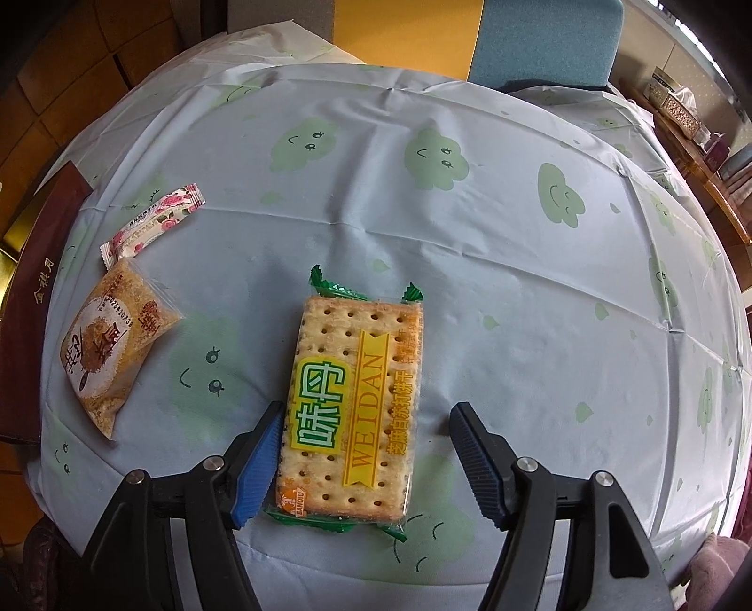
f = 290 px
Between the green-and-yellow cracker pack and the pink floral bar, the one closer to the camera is the green-and-yellow cracker pack.
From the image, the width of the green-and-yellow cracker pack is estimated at 46 millimetres.
